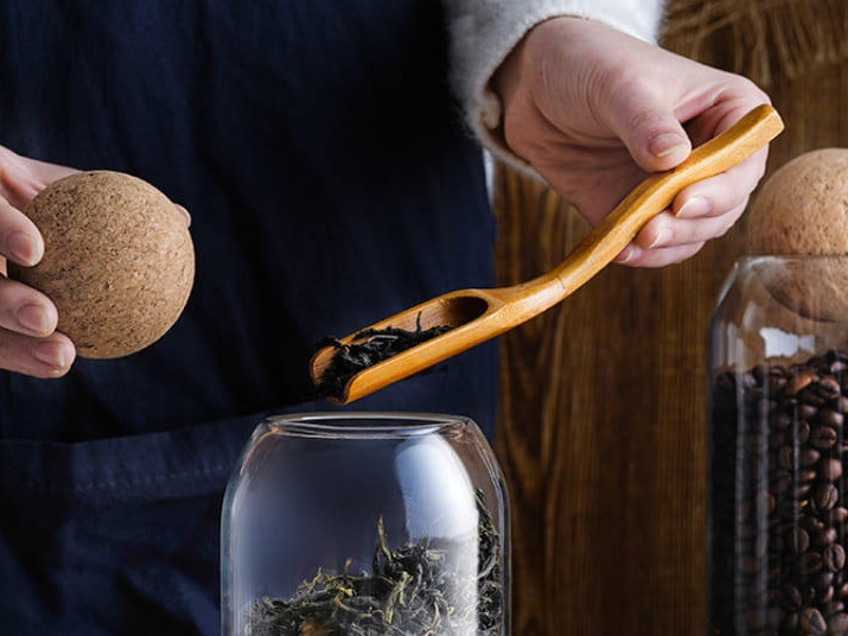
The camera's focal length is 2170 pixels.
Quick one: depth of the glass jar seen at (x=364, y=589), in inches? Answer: 27.6
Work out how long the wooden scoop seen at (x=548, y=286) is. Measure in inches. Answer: 7.5
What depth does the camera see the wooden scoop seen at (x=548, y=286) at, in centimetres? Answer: 77.9
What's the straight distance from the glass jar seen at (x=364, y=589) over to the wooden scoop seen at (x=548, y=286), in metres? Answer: 0.144
